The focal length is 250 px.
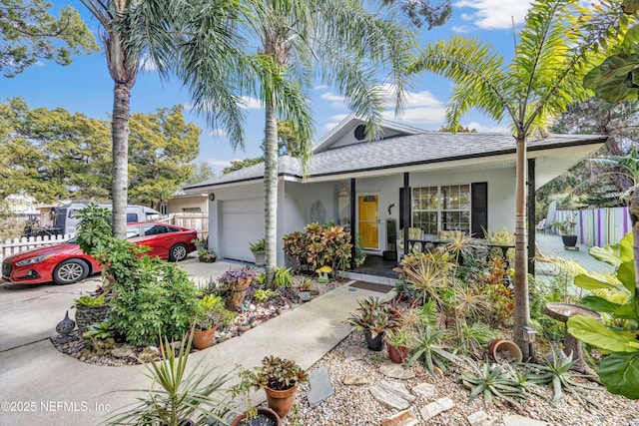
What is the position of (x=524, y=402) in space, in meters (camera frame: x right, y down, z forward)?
(2.02, 1.87, 2.45)

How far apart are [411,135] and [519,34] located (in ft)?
20.6

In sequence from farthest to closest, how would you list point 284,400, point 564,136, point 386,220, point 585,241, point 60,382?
point 585,241
point 386,220
point 564,136
point 60,382
point 284,400

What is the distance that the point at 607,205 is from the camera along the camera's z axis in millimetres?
13773

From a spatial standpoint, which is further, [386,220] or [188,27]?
[386,220]

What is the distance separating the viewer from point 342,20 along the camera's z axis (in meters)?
5.16

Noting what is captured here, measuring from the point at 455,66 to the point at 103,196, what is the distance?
65.9 feet

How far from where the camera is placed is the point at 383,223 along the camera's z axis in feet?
29.2

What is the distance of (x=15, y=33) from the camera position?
7559 mm

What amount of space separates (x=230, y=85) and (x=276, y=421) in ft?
14.0

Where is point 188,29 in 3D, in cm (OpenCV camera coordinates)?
(-184, -257, 347)

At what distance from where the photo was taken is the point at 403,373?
292cm

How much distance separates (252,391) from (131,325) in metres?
2.12

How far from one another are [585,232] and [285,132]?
18.9 m

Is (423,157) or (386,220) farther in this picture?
(386,220)

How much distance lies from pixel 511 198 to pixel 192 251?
1129 centimetres

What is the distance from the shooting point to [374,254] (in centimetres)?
926

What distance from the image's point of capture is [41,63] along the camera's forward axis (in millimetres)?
8570

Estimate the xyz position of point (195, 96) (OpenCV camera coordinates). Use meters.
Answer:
(-1.90, -1.79, 3.80)

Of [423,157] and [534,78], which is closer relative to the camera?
[534,78]

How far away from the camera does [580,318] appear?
113 centimetres

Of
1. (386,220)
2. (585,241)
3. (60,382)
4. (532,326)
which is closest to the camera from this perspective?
(60,382)

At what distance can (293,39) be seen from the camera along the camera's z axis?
18.6ft
